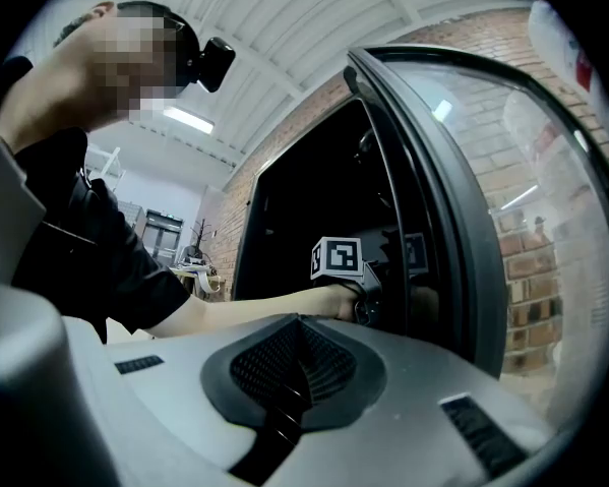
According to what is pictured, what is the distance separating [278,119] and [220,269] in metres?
1.972

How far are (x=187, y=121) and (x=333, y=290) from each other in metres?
2.397

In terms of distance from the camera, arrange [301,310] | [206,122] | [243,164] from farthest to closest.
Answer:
[243,164] → [206,122] → [301,310]

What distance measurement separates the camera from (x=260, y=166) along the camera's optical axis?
1.498 m

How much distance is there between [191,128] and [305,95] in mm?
1904

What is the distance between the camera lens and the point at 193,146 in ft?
6.970

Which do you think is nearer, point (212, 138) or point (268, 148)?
point (268, 148)

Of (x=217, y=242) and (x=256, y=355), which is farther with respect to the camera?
(x=217, y=242)

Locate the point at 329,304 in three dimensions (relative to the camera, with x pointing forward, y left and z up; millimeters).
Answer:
(237, -41, -98)

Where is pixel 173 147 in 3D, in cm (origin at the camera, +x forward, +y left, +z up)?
(191.6, 231.3, 168.2)

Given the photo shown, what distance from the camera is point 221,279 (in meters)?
1.507

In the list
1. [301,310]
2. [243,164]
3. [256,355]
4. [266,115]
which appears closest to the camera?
[256,355]

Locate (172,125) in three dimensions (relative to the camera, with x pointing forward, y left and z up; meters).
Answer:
(1.585, 2.107, 1.882)

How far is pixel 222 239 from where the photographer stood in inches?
73.95

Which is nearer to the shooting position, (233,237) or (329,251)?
(329,251)

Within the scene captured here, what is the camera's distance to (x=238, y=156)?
244.9 centimetres

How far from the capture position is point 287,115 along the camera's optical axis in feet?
4.534

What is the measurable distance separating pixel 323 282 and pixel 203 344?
219 mm

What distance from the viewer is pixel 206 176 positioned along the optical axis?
2492 mm

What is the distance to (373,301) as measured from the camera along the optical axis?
0.233 metres

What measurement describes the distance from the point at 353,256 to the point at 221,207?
2689mm

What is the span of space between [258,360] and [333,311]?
0.189 m

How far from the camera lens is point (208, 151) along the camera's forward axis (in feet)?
7.539
